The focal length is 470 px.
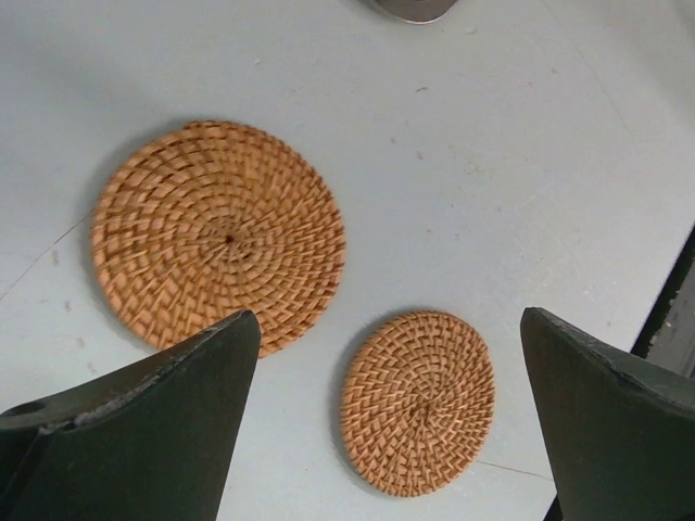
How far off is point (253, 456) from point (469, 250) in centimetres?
15.9

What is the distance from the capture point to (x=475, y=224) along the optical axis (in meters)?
0.273

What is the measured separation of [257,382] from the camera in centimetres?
22.2

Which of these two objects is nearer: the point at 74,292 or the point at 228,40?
the point at 74,292

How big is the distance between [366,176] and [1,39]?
0.157m

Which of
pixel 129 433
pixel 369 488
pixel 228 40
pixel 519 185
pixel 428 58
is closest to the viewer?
pixel 129 433

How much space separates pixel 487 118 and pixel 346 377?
0.173 meters

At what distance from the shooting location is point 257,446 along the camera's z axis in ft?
0.725

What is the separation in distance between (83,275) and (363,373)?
0.131 m

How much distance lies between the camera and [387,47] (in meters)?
0.252

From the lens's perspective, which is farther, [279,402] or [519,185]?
[519,185]

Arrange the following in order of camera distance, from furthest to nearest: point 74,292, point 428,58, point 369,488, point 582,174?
point 582,174, point 428,58, point 369,488, point 74,292

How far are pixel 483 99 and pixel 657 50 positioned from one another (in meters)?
0.190

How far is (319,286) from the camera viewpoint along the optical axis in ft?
0.751

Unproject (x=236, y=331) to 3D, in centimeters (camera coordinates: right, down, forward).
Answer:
(-3.0, 2.0, 13.3)

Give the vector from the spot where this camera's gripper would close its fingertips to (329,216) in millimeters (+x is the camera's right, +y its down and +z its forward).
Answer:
(-21, -41, 84)

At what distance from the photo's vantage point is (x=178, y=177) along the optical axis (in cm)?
20.7

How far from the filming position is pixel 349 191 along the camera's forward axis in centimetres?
24.2

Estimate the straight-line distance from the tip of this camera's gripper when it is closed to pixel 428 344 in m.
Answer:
0.111

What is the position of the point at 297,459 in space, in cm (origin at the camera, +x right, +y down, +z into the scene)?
(-2.4, 9.6, 22.8)

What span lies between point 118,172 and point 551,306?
255 mm

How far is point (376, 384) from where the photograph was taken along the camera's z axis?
24.0 cm

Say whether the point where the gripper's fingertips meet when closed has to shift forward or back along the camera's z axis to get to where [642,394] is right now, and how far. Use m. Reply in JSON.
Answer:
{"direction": "back", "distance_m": 0.074}

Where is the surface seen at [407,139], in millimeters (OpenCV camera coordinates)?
(34, -67, 256)

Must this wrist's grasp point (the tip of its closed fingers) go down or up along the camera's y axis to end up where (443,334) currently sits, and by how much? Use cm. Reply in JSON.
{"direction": "down", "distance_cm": 2.2}

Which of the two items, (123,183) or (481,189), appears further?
(481,189)

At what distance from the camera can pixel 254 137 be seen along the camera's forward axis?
0.721 ft
